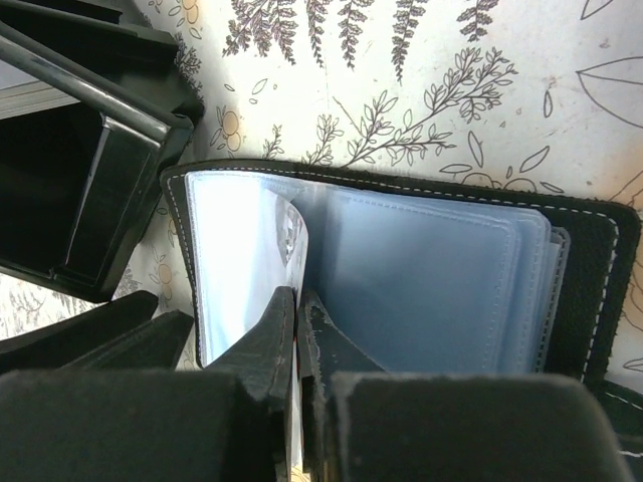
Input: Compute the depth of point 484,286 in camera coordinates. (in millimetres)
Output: 114
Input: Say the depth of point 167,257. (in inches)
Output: 8.8
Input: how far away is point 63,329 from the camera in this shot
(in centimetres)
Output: 20.2
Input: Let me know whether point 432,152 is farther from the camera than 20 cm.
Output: no
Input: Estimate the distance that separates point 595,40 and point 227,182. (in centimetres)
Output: 12.0
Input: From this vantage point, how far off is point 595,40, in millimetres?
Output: 97
